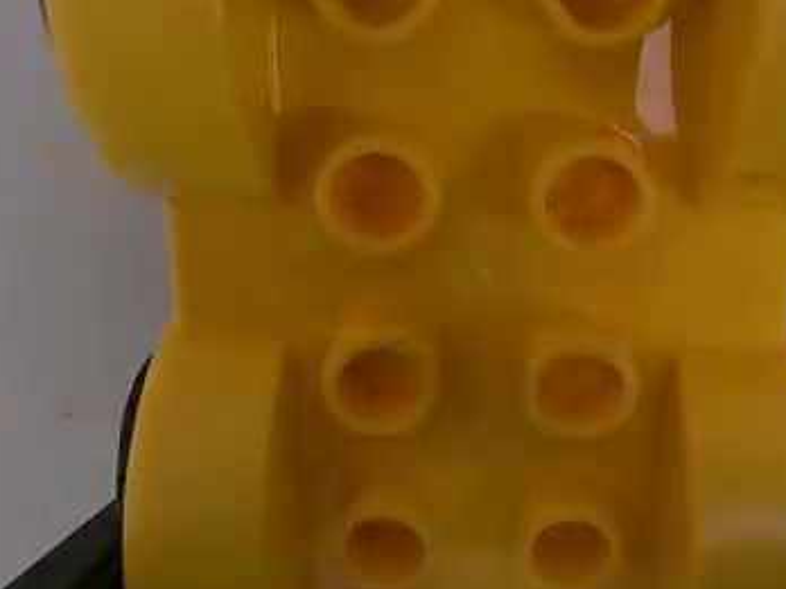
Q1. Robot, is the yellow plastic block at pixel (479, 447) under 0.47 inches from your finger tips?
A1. nope

